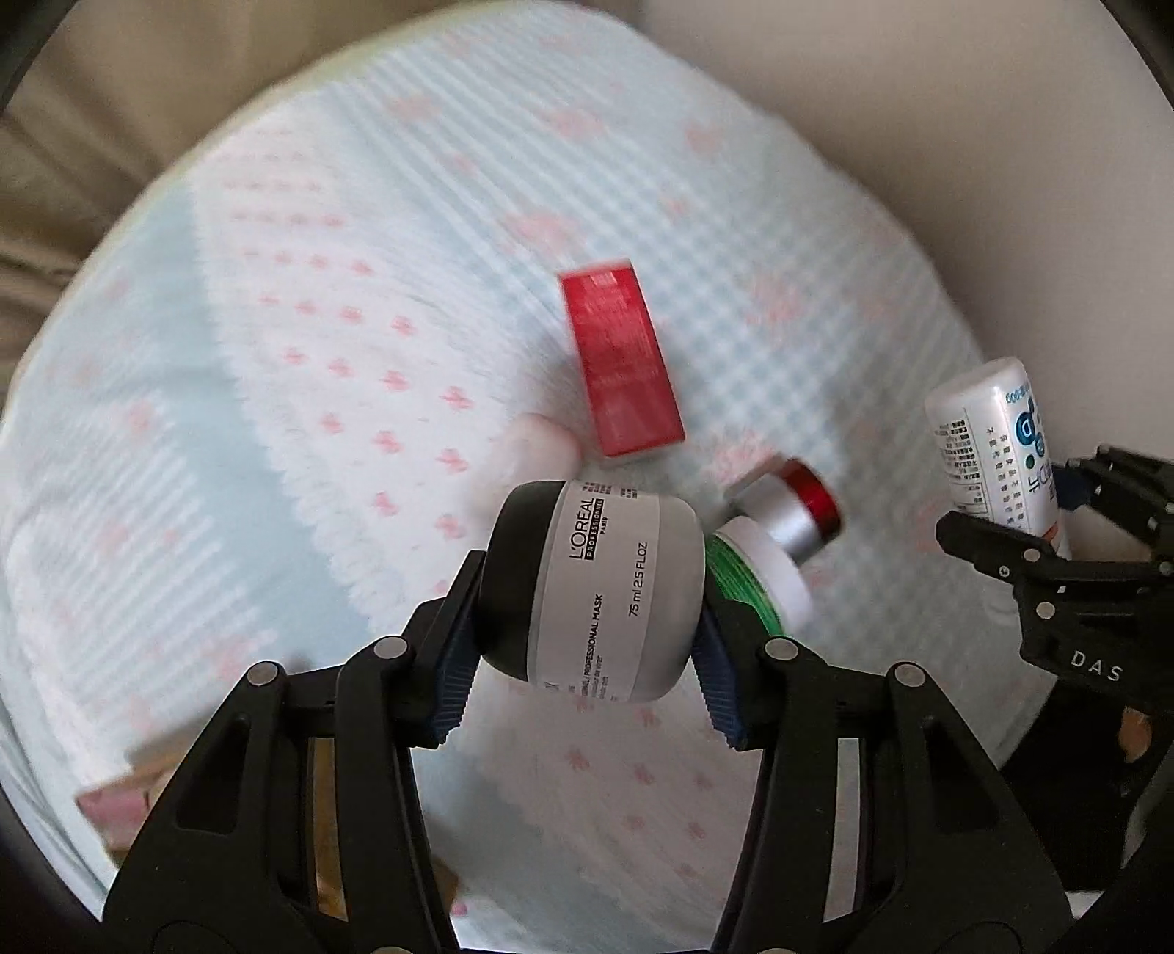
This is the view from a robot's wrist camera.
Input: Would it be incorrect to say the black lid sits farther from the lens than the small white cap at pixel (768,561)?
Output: yes
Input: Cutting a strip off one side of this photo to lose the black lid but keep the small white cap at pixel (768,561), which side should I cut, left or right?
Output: left
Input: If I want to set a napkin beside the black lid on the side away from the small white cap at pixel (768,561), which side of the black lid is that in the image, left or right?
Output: left
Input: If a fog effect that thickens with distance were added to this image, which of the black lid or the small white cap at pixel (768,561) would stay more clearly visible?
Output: the black lid
